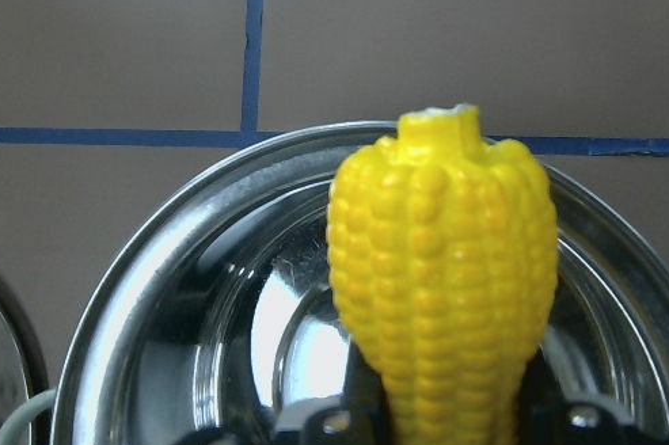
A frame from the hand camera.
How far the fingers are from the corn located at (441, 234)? 51 millimetres
